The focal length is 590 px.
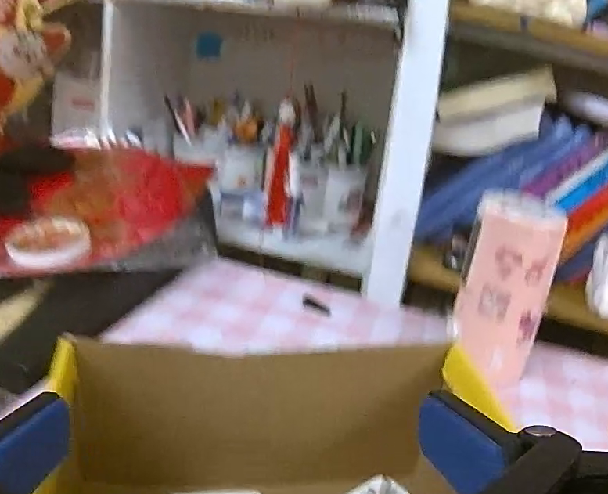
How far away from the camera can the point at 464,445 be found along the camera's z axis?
11.8 cm

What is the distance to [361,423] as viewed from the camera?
1.156 feet

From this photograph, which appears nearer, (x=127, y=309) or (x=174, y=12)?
(x=127, y=309)

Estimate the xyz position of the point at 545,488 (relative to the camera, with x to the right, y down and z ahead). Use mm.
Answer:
(37, 36, 77)

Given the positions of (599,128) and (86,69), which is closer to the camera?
(599,128)

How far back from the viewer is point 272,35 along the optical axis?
871 mm

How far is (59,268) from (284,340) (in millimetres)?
221

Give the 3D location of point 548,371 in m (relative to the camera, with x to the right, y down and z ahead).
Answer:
(0.248, 0.122, 0.543)

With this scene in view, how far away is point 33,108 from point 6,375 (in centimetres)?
46.3

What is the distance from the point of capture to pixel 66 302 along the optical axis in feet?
1.65

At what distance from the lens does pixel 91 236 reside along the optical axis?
562 millimetres

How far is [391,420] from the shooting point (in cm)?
35.6

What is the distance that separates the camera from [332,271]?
0.71 metres

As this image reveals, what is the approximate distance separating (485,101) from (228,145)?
36.8 cm

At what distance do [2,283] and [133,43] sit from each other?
0.40 metres

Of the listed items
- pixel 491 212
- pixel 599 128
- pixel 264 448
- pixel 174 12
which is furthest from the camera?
pixel 174 12

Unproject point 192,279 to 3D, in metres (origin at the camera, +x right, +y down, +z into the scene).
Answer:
(-0.120, 0.035, 0.624)

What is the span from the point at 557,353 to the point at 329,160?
1.274ft

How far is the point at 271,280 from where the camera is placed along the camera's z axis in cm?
64.9

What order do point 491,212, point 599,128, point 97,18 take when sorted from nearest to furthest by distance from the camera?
point 491,212
point 599,128
point 97,18

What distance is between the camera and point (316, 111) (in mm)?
825

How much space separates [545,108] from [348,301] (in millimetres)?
313
